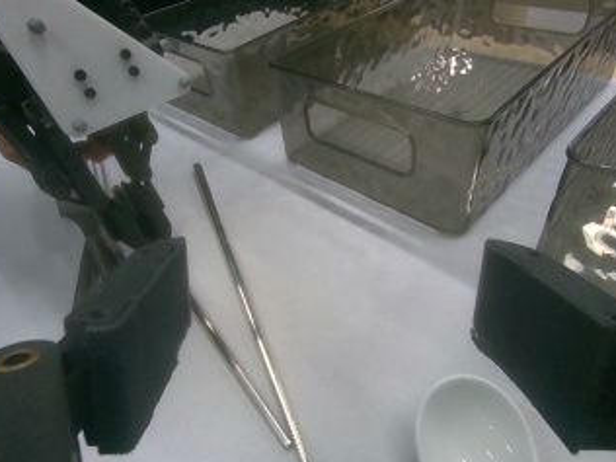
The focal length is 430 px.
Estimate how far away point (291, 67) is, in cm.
29.7
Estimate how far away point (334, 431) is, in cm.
18.0
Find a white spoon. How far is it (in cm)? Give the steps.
Position in the image: (466, 425)
Opposite edges: (416, 421), (525, 421)
Span in pixels = 525 - 416 = 109 px
Physical span ~ 4.1 cm
Depth = focal length * physical span / span in pixels = 430 * 4.1 / 109 = 16.2 cm
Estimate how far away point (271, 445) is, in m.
0.179
